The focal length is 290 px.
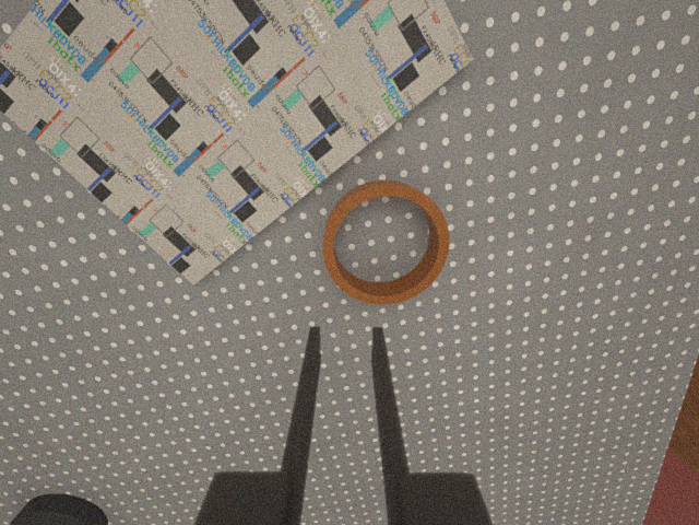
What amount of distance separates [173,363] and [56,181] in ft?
0.55

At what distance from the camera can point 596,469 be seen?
354 millimetres

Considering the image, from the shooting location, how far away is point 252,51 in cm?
17.5

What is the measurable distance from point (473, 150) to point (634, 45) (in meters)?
0.12

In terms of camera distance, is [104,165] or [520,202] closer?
[104,165]

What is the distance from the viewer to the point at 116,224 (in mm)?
220

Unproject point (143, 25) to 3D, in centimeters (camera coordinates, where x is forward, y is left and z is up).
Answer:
(16.8, 11.8, 13.5)

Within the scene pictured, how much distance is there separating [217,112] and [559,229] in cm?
26.6

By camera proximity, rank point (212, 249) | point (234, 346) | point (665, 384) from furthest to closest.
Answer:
point (665, 384), point (234, 346), point (212, 249)

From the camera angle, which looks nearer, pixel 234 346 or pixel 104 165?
pixel 104 165

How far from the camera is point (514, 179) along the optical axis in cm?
22.0

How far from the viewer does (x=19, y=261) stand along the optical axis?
22.7cm

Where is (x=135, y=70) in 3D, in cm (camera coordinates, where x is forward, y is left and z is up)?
(17.6, 12.8, 11.5)

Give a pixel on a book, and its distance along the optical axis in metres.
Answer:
(217,103), 0.185 metres

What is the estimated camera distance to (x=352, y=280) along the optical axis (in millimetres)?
231

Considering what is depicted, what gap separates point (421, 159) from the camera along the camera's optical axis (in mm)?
211

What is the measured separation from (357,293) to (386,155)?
102 millimetres

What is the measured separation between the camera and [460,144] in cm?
20.9
